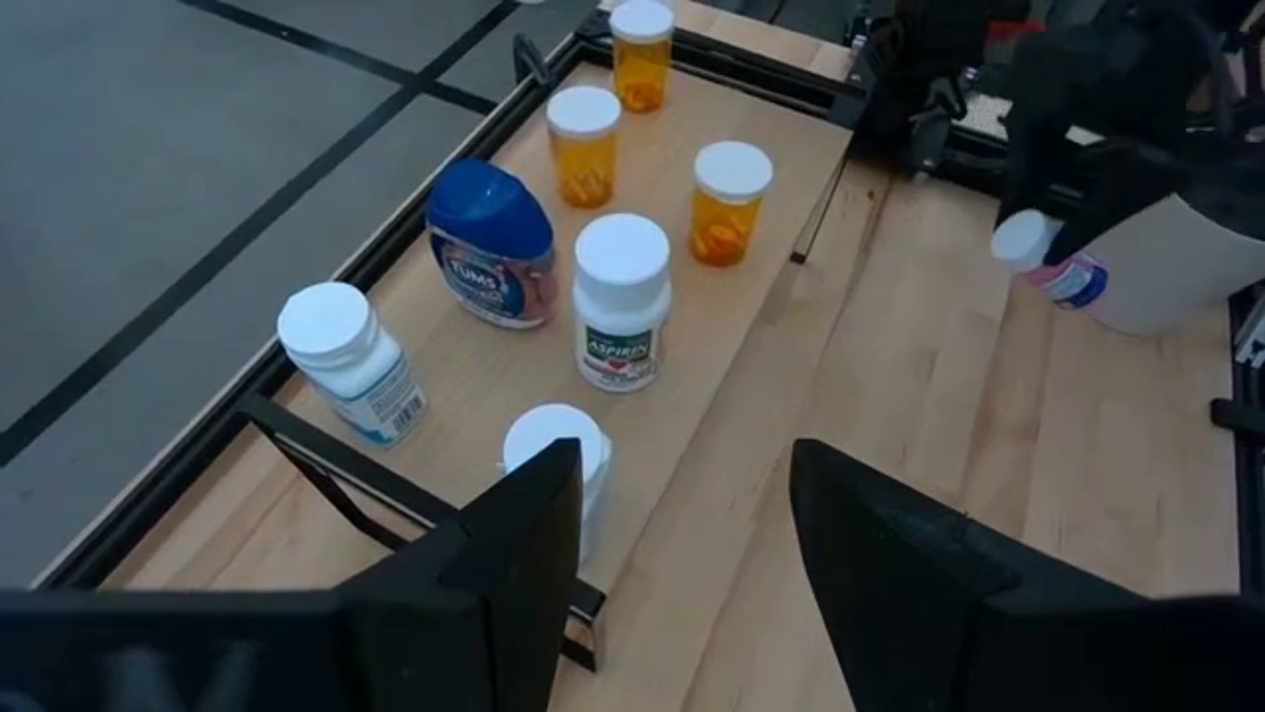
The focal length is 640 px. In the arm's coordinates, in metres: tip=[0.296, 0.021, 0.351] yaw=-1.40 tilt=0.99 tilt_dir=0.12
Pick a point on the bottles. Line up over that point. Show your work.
Bottles: at (623, 297)
Going straight down, the gripper lands: below the picture
Gap right in the picture ≈ -0.010 m
Gap up in the picture ≈ 0.145 m
Picture right, in the arm's axes = (cos(yaw), sin(yaw)) = (cos(-1.40), sin(-1.40)) = (0.170, -0.985)
Picture up, in the arm's axes = (-sin(yaw), cos(yaw)) = (0.985, 0.170)
Move = gap right × picture right + gap up × picture up = -0.010 × (0.170, -0.985) + 0.145 × (0.985, 0.170) = (0.141, 0.035) m
New position = tip + move = (0.296, 0.021) + (0.141, 0.035) = (0.437, 0.056) m
Length of the move = √(0.141² + 0.035²) = 0.145 m
Lined up before moving (within 0.02 m)? 0.145 ≥ 0.02, so no
